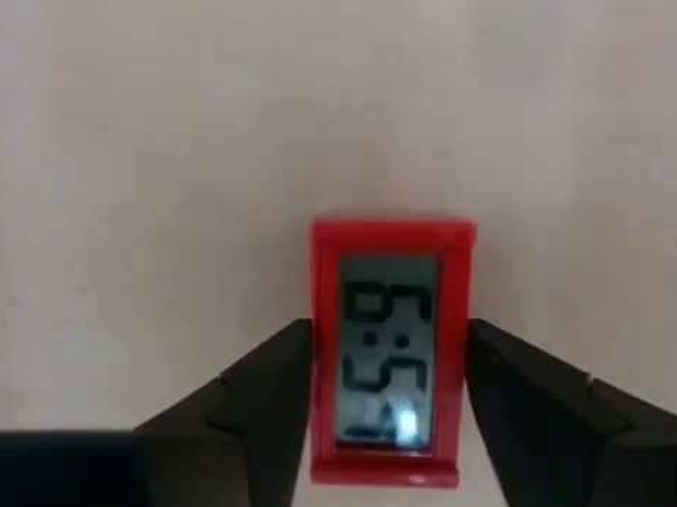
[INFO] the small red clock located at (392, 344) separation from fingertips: 0.8 centimetres.
